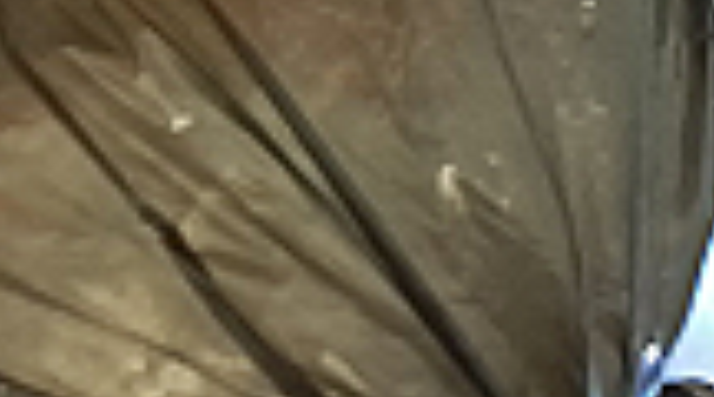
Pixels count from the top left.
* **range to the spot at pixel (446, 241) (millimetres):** 129
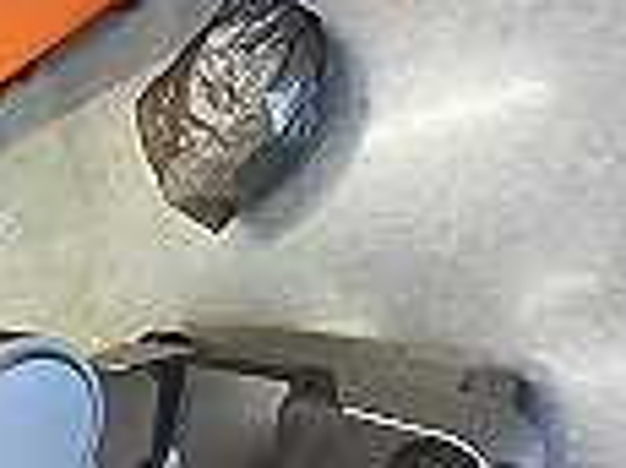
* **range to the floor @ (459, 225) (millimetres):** 730
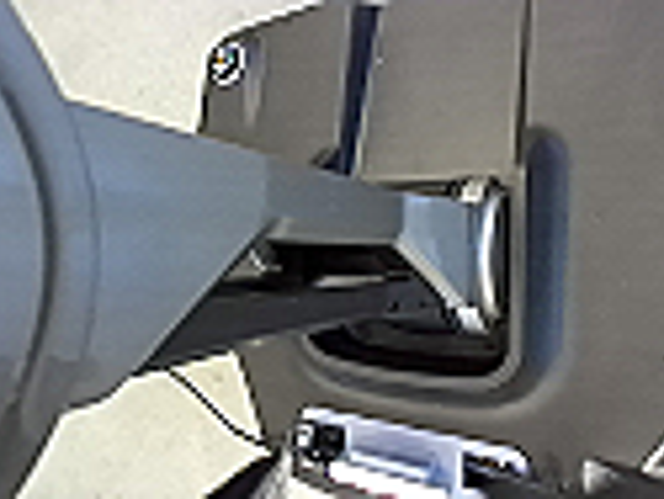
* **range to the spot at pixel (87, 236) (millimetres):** 101
